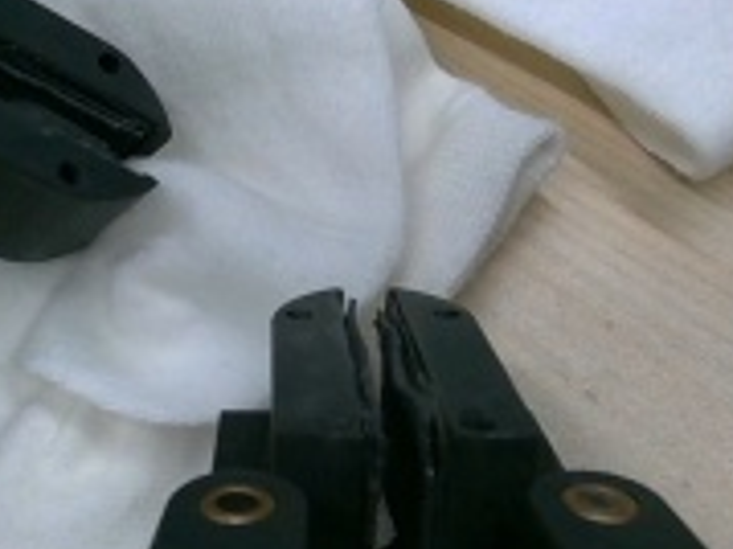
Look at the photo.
(1) Let me know the depth of pixel (710, 415). Measure in meters. Use a full sentence.
Solution: Pixel (710, 415) is at a depth of 0.116 m.
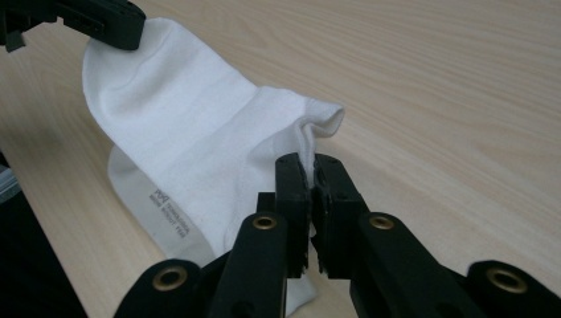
(2) Let me know the depth of pixel (441, 122). Measure in meters. Use a full sentence.
Solution: Pixel (441, 122) is at a depth of 0.207 m.
